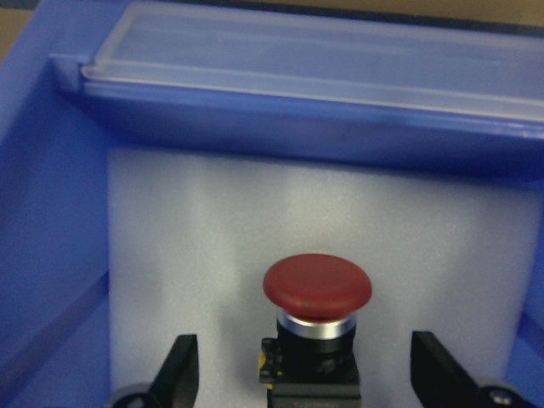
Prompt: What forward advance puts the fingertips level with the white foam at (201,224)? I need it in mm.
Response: 7

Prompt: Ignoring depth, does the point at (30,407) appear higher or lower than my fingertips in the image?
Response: Lower

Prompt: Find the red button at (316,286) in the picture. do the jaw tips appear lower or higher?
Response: Lower

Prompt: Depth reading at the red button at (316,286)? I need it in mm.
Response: 142

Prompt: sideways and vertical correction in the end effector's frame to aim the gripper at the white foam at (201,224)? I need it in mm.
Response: 41 left, then 49 up

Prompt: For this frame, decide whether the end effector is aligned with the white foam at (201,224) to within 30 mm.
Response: No

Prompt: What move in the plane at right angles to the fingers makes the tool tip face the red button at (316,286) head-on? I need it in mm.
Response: 4 right, then 30 up

